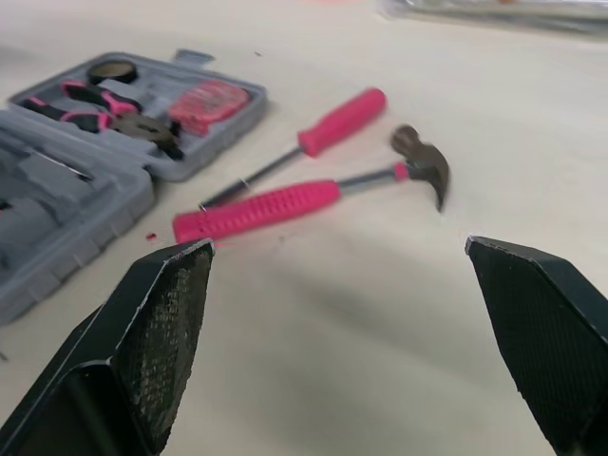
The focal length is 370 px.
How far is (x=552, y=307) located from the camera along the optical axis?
67 millimetres

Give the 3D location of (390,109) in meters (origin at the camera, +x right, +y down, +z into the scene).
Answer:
(0.074, -0.099, 0.312)

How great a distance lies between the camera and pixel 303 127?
297 mm

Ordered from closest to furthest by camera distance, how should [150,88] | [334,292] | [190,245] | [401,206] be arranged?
[190,245]
[334,292]
[401,206]
[150,88]

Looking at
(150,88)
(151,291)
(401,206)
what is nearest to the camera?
(151,291)

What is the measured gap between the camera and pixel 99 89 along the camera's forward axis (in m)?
0.318

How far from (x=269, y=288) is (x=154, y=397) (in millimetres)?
127

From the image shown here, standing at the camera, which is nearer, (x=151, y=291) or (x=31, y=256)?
(x=151, y=291)

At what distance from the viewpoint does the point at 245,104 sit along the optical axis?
0.287 meters

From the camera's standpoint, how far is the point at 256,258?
0.206 metres

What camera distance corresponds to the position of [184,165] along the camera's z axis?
242 millimetres

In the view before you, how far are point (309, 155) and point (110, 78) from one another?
8.29 inches

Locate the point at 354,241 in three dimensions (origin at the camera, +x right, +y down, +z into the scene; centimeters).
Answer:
(2.9, 0.8, 21.1)

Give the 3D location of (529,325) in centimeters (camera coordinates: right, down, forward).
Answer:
(4.5, 2.0, 7.3)

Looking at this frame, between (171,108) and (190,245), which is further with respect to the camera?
(171,108)

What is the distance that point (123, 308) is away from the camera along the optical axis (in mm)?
62

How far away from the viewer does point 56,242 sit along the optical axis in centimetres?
20.0

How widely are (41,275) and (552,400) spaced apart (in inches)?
8.24

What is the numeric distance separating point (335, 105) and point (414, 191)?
0.409ft

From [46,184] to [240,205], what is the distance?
0.134 metres

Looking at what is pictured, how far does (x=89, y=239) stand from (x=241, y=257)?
0.268 ft

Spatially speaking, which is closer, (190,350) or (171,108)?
(190,350)

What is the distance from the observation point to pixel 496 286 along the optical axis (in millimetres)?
87
